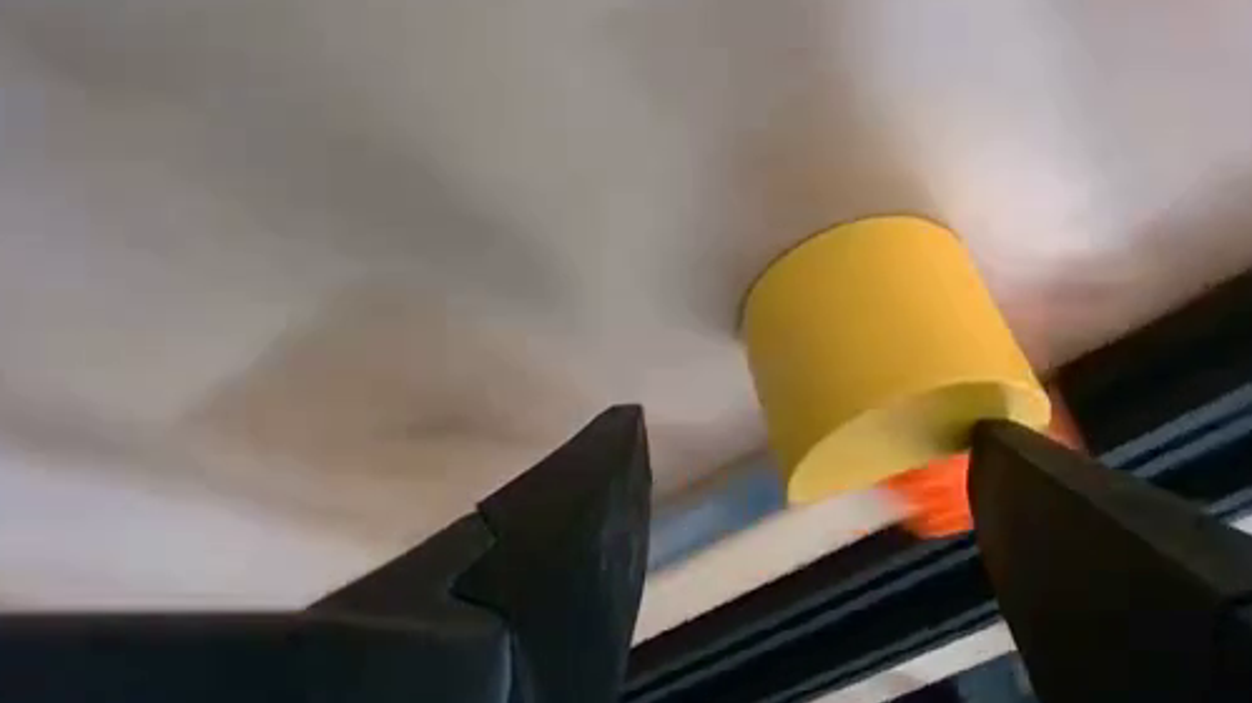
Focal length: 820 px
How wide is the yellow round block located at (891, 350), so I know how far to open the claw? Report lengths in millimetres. 33 mm
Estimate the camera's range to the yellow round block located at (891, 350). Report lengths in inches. 3.9 in
